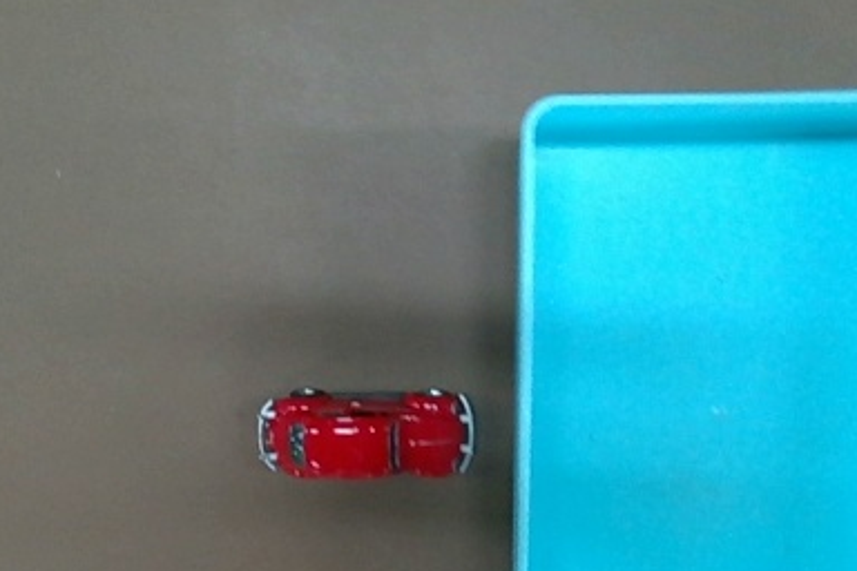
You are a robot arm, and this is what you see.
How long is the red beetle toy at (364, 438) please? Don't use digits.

one hundred fifteen millimetres

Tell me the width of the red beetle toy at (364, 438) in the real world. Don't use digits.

forty-seven millimetres

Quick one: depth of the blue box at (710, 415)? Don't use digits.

four hundred seventy-one millimetres

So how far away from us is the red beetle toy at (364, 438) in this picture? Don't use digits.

four hundred forty-three millimetres

